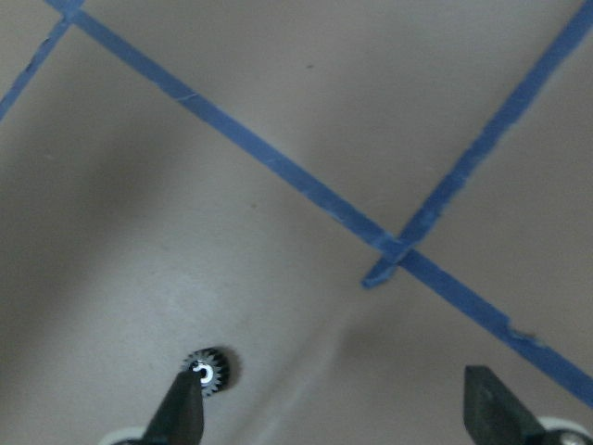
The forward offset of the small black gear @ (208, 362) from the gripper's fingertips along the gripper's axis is 1.9 inches.
